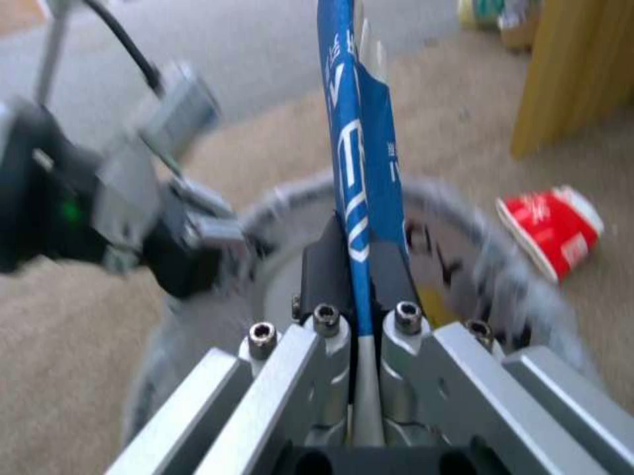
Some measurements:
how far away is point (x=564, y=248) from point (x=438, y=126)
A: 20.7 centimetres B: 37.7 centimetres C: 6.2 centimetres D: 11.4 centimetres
B
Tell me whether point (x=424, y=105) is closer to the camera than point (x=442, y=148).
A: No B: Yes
A
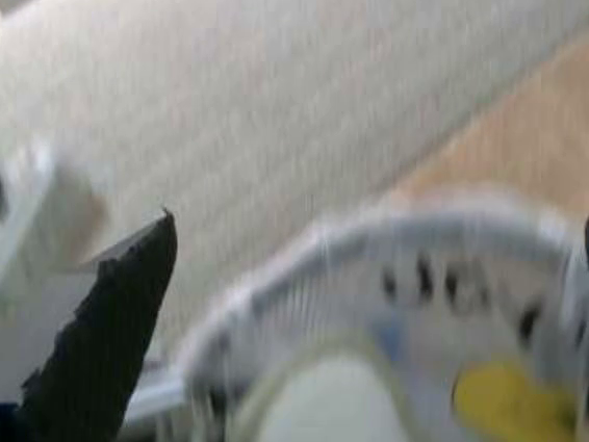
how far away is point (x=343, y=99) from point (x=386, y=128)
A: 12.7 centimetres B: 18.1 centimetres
A
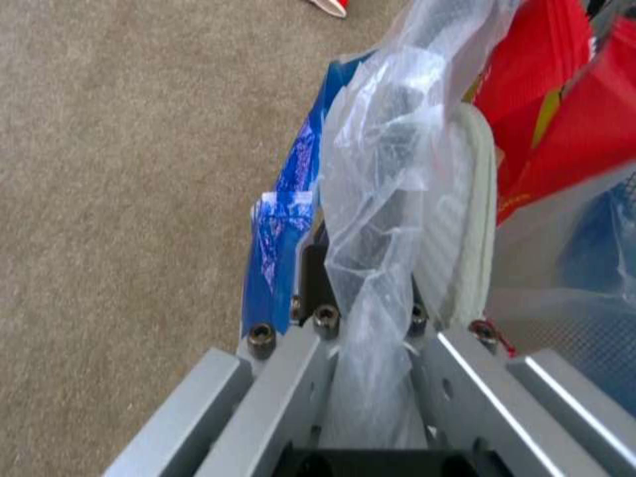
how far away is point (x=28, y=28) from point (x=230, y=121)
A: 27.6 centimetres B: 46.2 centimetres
A
